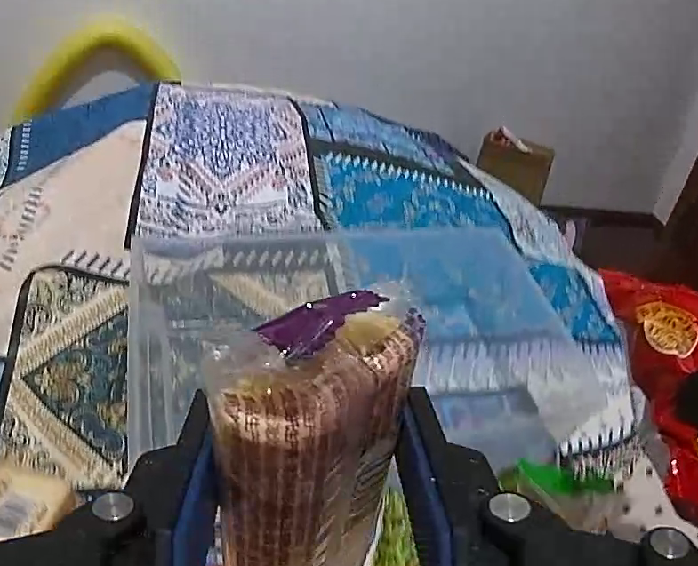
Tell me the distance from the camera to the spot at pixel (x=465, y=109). 1.55 meters.
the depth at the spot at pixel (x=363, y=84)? 1.42 meters.
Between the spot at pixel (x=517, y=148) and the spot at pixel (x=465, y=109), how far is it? 0.29 meters.
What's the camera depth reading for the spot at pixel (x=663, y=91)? 1.70 meters.
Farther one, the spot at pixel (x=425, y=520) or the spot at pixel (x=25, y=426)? The spot at pixel (x=25, y=426).
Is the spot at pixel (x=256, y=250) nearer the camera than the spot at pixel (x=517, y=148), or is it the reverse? The spot at pixel (x=256, y=250).
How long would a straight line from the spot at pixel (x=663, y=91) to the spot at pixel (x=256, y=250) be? 1.91 meters.
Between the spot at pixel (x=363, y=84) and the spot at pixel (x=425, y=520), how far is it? 1.45 meters.
